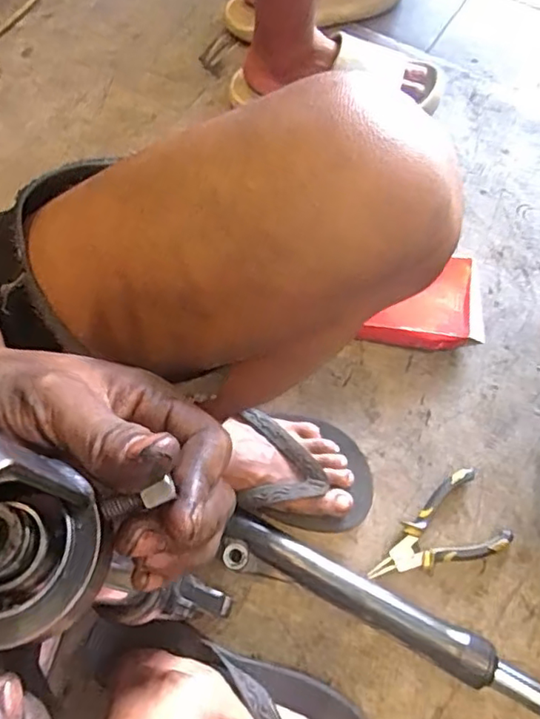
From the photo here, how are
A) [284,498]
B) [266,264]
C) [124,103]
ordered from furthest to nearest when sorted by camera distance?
[124,103]
[284,498]
[266,264]

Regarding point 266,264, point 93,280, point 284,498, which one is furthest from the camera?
point 284,498

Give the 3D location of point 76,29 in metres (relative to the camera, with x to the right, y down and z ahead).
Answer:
(-0.309, -0.528, 0.909)

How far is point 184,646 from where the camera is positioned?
55.7 centimetres

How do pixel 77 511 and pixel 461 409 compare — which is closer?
pixel 77 511

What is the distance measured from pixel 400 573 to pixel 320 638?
100 millimetres

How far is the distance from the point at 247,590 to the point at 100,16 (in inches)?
34.64

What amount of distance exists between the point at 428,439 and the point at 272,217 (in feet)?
1.531

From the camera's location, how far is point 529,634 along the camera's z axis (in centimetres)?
56.7

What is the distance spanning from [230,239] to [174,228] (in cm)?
3.1

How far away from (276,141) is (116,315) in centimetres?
12.1

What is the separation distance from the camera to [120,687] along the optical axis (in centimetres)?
48.1

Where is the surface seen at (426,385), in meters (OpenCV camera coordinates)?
(0.177, 0.028, 0.651)

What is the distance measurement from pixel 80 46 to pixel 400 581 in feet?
2.907

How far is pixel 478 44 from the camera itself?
0.927m

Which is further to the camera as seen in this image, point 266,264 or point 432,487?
point 432,487

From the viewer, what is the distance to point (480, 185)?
28.52 inches

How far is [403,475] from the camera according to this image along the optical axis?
2.041 ft

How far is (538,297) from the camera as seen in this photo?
0.670m

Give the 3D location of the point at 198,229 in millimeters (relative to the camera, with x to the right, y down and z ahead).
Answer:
(-30, -55, 243)

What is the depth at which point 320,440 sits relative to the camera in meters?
0.606

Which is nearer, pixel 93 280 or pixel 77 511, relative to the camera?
pixel 77 511

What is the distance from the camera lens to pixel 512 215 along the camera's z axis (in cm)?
71.1
